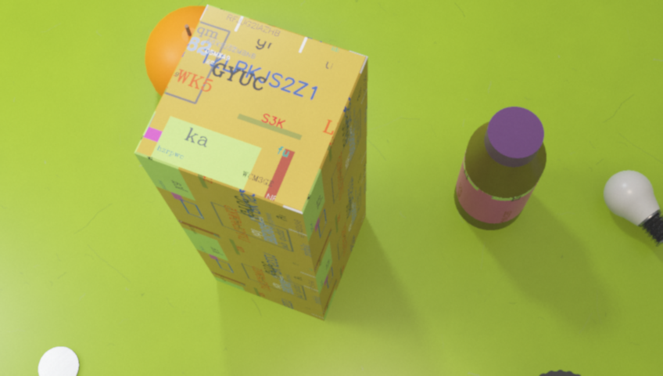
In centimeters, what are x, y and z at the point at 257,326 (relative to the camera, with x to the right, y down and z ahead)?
(-4.6, 8.5, 53.8)

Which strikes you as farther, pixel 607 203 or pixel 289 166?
pixel 607 203

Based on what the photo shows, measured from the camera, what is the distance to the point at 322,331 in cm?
53.6

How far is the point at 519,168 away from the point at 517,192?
0.020 metres

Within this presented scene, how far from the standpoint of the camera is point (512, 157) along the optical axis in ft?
1.507

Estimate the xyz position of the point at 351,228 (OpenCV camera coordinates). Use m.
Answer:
(0.012, 0.024, 0.509)

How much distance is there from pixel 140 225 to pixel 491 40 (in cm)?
26.9

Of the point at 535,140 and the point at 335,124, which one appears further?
the point at 535,140

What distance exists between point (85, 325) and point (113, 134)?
0.129 meters

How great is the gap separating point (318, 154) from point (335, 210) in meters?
0.080

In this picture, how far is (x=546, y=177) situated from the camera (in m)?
0.565

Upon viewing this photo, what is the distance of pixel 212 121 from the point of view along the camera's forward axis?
35.3 centimetres

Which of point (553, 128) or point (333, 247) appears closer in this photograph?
point (333, 247)

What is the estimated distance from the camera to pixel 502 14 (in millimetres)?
608

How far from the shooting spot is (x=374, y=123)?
582mm

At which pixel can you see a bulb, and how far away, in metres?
[635, 202], 0.530 metres

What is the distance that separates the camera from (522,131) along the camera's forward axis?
1.523ft

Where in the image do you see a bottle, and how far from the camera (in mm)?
(500,168), 476 mm

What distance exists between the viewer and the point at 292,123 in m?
0.351

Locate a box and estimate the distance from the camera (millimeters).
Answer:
(264, 157), 347 millimeters
